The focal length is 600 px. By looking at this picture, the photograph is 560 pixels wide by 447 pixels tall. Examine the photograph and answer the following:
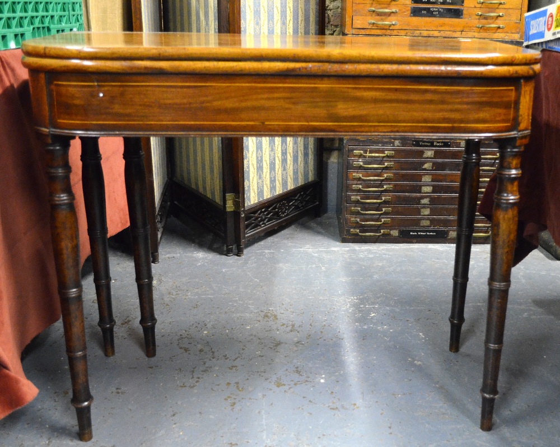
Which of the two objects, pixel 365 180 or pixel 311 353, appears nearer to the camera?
pixel 311 353

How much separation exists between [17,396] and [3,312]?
21 cm

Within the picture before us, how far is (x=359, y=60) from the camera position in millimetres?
1307

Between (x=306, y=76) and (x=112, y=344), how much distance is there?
3.88 ft

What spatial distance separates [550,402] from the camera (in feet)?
5.84

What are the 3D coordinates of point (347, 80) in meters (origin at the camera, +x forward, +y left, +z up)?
(1.33, -0.15, 0.32)

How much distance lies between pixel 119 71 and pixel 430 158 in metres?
2.13

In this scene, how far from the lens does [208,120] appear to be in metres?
1.35

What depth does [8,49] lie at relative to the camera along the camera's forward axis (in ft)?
5.44

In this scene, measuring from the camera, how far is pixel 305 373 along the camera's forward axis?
6.29 ft

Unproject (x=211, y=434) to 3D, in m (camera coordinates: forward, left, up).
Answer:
(1.62, 0.18, -0.57)

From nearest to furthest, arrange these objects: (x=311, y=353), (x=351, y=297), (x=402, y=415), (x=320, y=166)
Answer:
(x=402, y=415) → (x=311, y=353) → (x=351, y=297) → (x=320, y=166)

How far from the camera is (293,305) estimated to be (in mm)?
2410

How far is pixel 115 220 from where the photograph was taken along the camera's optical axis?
253 cm

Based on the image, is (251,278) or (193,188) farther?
(193,188)

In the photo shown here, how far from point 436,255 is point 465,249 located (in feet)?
3.57

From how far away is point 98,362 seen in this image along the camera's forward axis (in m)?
1.99

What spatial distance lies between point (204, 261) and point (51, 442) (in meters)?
1.37

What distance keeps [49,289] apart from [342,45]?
1.11 m

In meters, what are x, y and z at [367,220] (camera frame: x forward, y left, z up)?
(3.19, -0.46, 0.01)

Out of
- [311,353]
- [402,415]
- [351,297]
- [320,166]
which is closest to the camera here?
[402,415]

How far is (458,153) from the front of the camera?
122 inches

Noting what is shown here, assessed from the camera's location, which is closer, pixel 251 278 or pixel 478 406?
pixel 478 406
